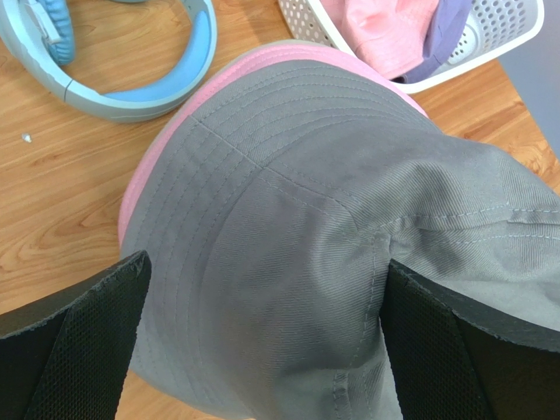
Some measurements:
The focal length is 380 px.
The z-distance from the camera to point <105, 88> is 14.6 inches.
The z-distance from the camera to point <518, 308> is 5.8 inches.
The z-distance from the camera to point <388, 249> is 5.4 inches.
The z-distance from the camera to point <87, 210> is 13.3 inches.
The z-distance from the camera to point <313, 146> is 6.2 inches.
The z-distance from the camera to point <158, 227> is 6.8 inches.
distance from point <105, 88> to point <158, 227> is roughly 10.4 inches
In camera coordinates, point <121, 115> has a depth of 13.2 inches.
